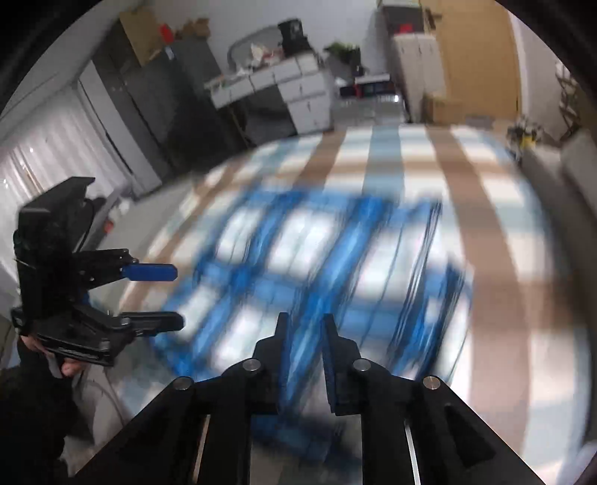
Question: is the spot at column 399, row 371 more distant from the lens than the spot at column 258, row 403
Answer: yep

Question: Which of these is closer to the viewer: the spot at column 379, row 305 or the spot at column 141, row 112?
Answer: spot at column 379, row 305

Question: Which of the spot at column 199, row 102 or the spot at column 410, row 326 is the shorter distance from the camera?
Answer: spot at column 410, row 326

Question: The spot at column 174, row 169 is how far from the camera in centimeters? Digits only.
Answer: 201.1

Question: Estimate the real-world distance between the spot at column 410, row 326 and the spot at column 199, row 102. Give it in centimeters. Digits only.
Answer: 202.8

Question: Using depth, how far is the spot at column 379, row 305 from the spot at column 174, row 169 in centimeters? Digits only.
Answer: 254.6

